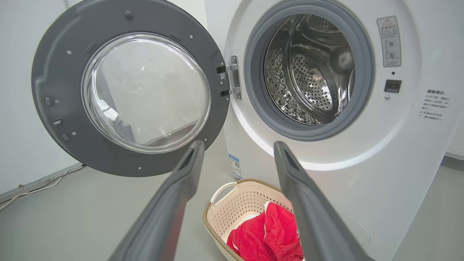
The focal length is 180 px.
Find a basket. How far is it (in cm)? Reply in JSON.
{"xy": [239, 207], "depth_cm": 57.5}
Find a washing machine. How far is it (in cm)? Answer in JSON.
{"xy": [324, 75], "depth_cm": 64.0}
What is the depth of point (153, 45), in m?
0.368
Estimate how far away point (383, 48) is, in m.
0.269
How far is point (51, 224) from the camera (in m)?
0.676
